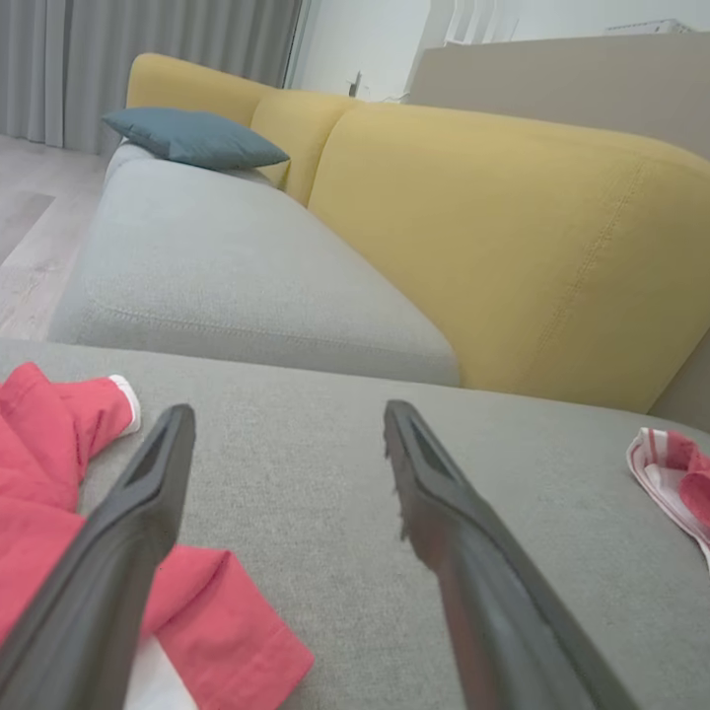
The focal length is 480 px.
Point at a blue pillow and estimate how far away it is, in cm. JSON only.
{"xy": [200, 139], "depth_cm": 151.2}
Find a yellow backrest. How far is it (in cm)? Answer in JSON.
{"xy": [555, 233], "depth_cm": 63.0}
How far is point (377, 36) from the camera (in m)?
1.95
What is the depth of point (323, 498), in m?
0.28
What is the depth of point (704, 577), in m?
0.31
